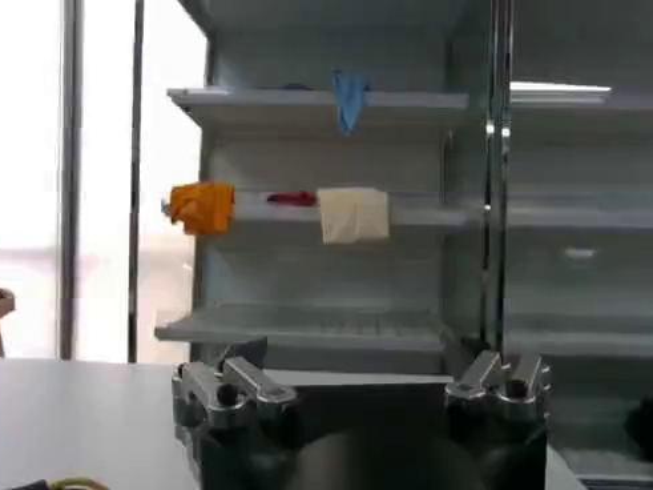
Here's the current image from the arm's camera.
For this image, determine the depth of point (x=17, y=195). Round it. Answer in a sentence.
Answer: The distance between the camera and point (x=17, y=195) comes out to 2.0 meters.
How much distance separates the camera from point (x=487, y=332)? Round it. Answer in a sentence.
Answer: The distance between the camera and point (x=487, y=332) comes out to 1.1 meters.
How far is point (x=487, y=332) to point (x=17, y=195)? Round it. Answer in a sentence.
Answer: Taking depth into account, point (x=487, y=332) and point (x=17, y=195) are 2.1 meters apart.
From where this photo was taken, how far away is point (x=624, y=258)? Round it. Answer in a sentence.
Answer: The estimated depth of point (x=624, y=258) from the camera is 1.5 meters.
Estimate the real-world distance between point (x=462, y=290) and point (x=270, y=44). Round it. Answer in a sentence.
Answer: The straight-line distance between point (x=462, y=290) and point (x=270, y=44) is 1.1 meters.
